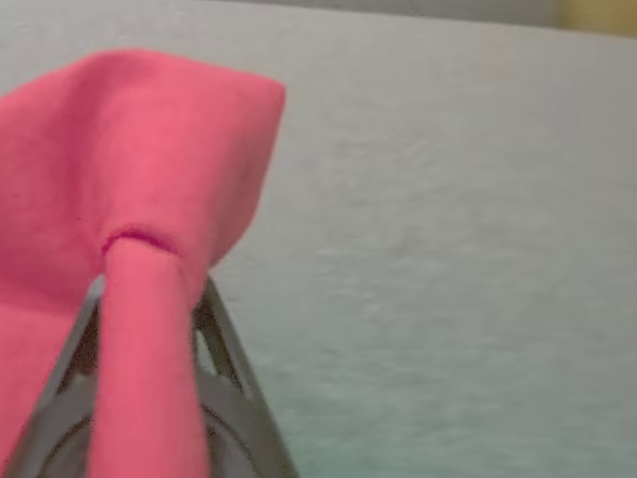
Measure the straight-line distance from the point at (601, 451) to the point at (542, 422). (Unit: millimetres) 13 millimetres.
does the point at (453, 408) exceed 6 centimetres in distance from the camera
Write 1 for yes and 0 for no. 1
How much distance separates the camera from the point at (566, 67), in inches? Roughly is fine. 12 inches.
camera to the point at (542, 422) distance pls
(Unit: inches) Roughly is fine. 6 inches.
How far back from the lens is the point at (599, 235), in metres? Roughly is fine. 0.22 metres.
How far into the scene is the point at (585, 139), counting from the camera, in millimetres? 263 millimetres.
